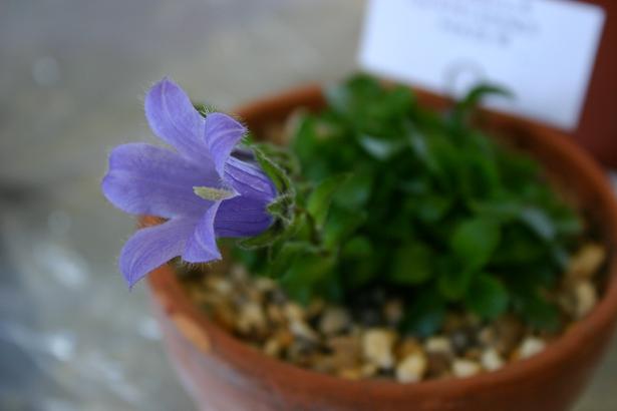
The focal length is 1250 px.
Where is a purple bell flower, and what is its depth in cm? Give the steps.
Pixel: (186, 184)
Edges: (182, 257), (186, 94)
Span in pixels = √((186 - 182)² + (257 - 94)²) = 163 px
Physical span ≈ 2.8 cm
Depth = focal length × physical span / span in pixels = 1250 × 2.8 / 163 = 21.5 cm
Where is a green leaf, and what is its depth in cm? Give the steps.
Pixel: (306, 273)
Edges: (287, 292), (325, 253)
Span in pixels = √((325 - 287)² + (292 - 253)²) = 54 px
Physical span ≈ 1.2 cm
Depth = focal length × physical span / span in pixels = 1250 × 1.2 / 54 = 27.8 cm
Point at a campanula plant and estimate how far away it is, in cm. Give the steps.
Pixel: (351, 204)
Edges: (110, 168), (576, 237)
Span in pixels = √((576 - 110)² + (237 - 168)²) = 471 px
Physical span ≈ 10.6 cm
Depth = focal length × physical span / span in pixels = 1250 × 10.6 / 471 = 28.1 cm
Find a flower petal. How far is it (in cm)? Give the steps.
Pixel: (155, 181)
Edges: (108, 171), (218, 185)
Span in pixels = √((218 - 108)² + (185 - 171)²) = 111 px
Physical span ≈ 2.0 cm
Depth = focal length × physical span / span in pixels = 1250 × 2.0 / 111 = 22.5 cm
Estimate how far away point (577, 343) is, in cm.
25.6
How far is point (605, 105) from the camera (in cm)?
32.3
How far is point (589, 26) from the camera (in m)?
0.308
